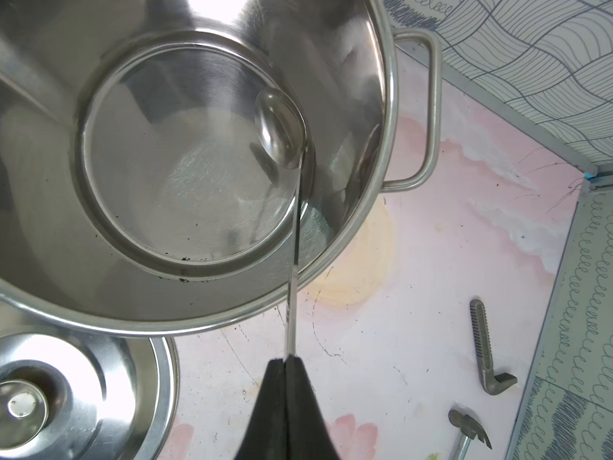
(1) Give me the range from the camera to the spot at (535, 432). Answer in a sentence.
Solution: It's about 457 mm away.
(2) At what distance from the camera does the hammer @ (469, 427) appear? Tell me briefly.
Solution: 372 mm.
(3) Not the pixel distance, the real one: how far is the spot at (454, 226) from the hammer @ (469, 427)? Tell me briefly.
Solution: About 252 mm apart.
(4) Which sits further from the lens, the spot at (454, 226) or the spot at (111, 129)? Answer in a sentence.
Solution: It would be the spot at (454, 226).
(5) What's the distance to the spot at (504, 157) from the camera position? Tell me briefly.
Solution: Close to 414 mm.
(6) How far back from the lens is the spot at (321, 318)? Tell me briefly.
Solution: Somewhere near 327 mm.
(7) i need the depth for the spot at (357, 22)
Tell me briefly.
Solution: Maybe 175 mm.
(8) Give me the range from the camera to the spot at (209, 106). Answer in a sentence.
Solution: It's 288 mm away.
